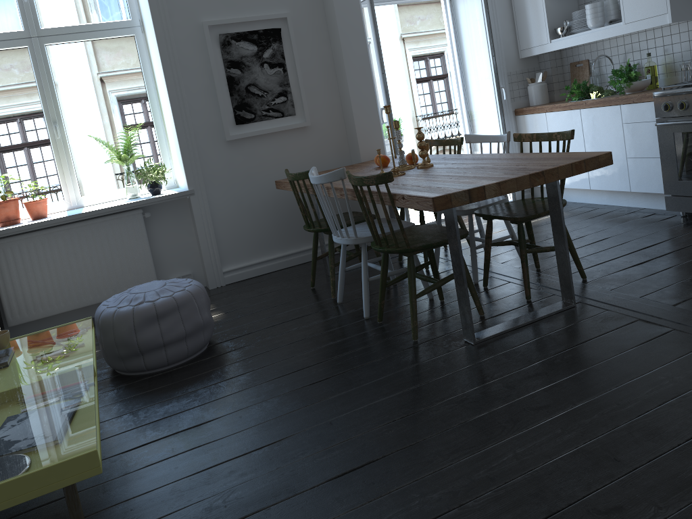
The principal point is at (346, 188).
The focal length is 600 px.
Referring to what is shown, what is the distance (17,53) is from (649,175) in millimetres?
4734

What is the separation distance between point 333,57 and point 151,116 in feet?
5.04

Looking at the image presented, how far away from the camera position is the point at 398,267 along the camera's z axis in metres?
4.17

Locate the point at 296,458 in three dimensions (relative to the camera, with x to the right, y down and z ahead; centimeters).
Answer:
(-17, 92, 202)

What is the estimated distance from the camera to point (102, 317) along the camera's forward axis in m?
3.03

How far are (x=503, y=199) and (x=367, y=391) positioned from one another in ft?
5.42

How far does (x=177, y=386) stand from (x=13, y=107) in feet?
8.94

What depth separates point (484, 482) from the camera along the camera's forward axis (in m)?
1.72

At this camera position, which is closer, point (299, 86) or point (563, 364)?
point (563, 364)

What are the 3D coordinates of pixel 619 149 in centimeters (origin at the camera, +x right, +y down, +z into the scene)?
(211, -31, 459)

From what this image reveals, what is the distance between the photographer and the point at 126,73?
15.3 feet

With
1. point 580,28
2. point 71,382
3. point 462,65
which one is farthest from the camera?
point 462,65

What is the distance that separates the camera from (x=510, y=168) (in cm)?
291

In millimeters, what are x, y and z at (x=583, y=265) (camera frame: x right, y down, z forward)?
(1395, 451, 3496)

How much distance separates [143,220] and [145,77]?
1.18m

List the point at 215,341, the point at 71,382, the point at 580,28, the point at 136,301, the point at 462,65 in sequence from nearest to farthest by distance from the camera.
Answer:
the point at 136,301
the point at 215,341
the point at 580,28
the point at 71,382
the point at 462,65

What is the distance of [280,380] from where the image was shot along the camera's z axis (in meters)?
2.67

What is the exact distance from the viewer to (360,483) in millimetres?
1825

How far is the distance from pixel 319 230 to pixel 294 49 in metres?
1.66

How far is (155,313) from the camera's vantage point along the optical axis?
2987mm

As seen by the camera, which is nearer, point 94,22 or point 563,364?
point 563,364

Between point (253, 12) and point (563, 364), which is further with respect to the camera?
point (253, 12)

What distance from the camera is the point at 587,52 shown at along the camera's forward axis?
5.30 m
